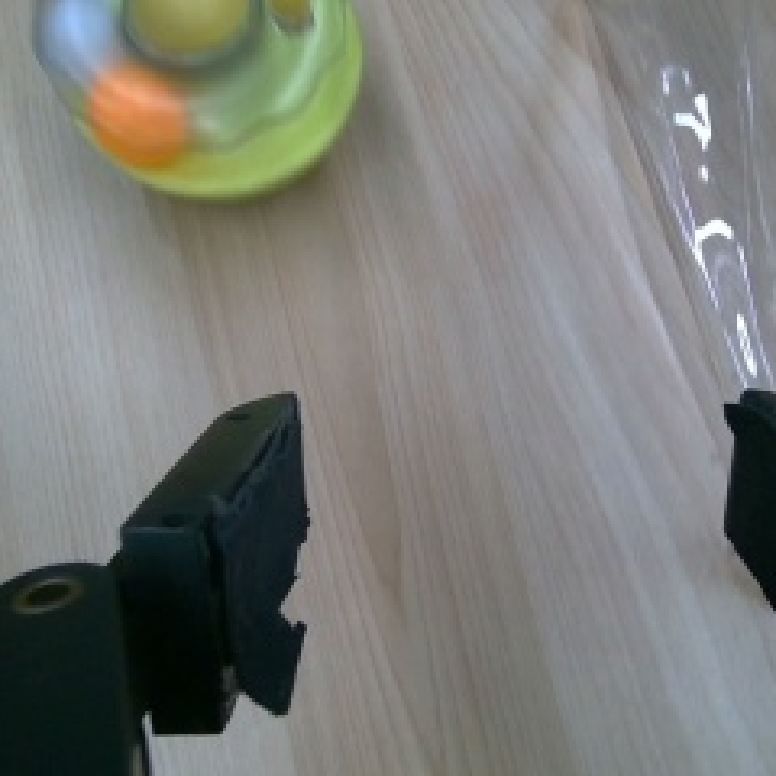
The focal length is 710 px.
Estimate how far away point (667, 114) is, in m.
0.26
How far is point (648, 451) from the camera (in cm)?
22.9
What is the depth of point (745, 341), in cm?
24.3
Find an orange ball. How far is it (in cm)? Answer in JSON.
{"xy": [137, 108], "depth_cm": 19.2}
